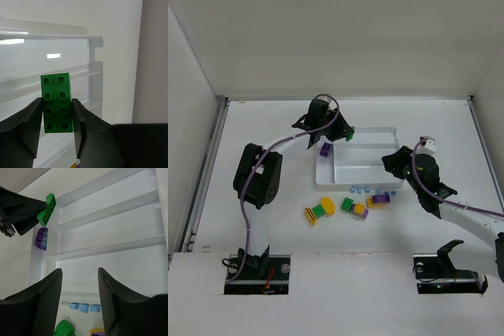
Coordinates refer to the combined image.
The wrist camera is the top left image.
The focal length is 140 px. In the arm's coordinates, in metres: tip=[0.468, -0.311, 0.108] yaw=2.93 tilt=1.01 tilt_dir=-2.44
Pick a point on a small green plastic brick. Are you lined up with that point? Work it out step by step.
Small green plastic brick: pixel (56, 103)
Where the gripper would land if lowered vertically: (59, 100)
Offset right in the picture ≈ -0.007 m
Offset up in the picture ≈ -0.001 m
Picture right, in the arm's axes = (cos(yaw), sin(yaw)) = (cos(2.93), sin(2.93)) = (-0.978, 0.210)
Picture up, in the arm's axes = (-sin(yaw), cos(yaw)) = (-0.210, -0.978)
Move = offset right × picture right + offset up × picture up = -0.007 × (-0.978, 0.210) + (-0.001) × (-0.210, -0.978) = (0.007, 0.000) m
New position = tip + move = (0.468, -0.311) + (0.007, 0.000) = (0.475, -0.311) m
Length of the move = √(0.007² + 0.000²) = 0.007 m
Lined up (within 0.02 m)? 0.007 < 0.02, so yes
